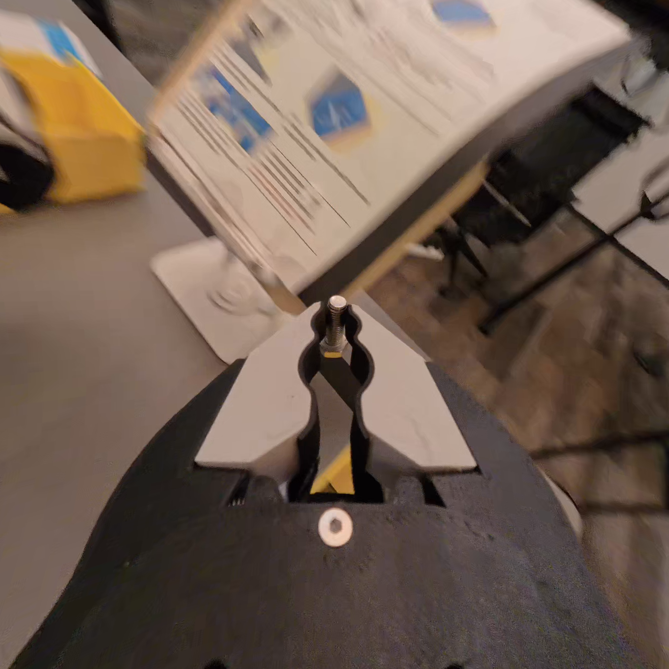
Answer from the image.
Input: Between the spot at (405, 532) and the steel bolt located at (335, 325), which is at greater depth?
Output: steel bolt located at (335, 325)
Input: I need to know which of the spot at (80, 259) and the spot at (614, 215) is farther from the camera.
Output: spot at (614, 215)
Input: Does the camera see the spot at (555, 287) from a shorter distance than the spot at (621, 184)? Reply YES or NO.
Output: YES.
